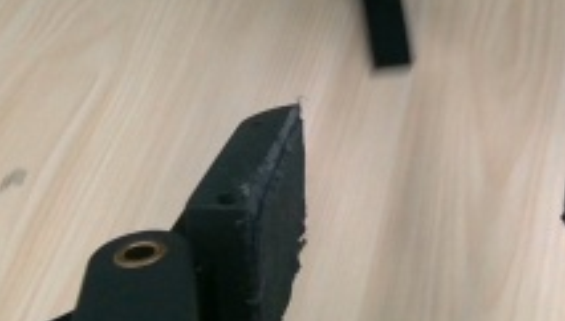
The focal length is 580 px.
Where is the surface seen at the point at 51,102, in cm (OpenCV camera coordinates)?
(-8.8, -2.3, 24.2)

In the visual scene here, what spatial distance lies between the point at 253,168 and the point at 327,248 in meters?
0.12

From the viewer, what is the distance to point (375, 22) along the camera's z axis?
9.30 inches

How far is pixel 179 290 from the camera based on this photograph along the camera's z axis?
66 millimetres

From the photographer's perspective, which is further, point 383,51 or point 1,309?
point 383,51

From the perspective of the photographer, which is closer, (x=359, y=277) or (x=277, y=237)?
(x=277, y=237)

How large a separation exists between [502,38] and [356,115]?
2.78 inches

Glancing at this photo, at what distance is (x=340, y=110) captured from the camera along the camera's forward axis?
21.9 centimetres

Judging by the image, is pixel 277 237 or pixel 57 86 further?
pixel 57 86

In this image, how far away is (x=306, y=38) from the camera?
23.9cm

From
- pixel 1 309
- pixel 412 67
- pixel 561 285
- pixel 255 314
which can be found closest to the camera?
pixel 255 314

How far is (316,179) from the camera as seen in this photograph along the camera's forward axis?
0.21m

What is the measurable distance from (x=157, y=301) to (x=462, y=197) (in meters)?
0.15

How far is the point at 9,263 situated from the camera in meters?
0.21

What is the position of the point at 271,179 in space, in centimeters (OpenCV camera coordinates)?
(-0.1, 0.3, 8.5)

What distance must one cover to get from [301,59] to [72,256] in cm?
10.7

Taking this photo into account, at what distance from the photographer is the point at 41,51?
10.08 inches

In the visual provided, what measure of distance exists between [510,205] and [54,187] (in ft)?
0.53

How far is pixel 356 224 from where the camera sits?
0.642 ft

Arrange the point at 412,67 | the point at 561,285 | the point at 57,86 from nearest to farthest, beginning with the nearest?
the point at 561,285 → the point at 412,67 → the point at 57,86

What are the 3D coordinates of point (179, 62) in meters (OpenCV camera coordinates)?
(-0.041, -0.040, 0.242)

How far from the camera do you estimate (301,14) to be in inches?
9.67

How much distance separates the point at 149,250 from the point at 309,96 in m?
0.16
